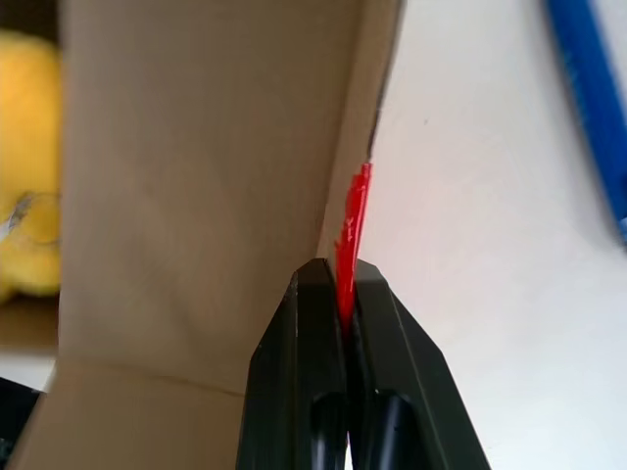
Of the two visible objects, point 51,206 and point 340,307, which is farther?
point 51,206

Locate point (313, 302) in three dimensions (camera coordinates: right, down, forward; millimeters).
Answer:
(1, 12, 68)

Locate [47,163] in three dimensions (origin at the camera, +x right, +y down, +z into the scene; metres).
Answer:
(-0.103, -0.028, 0.151)

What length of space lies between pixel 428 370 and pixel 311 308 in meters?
0.021

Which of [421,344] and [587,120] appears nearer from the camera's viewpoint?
[421,344]

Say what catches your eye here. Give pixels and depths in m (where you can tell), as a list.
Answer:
- red tape (350, 227)
- blue cutter (591, 92): 0.164 m

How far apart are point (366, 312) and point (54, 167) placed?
145 millimetres

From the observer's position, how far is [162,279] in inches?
6.05

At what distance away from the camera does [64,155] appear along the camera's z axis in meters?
0.150

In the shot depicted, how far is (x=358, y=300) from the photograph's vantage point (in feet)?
0.225

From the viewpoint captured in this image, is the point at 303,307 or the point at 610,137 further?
the point at 610,137

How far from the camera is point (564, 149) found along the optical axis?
0.175 meters

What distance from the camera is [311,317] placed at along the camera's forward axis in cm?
6.5

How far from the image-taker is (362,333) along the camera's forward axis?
63 millimetres

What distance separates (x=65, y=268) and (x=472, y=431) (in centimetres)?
16.3

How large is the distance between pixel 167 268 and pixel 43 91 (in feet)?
0.263

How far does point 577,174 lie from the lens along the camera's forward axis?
0.581 ft

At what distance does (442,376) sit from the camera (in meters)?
0.061
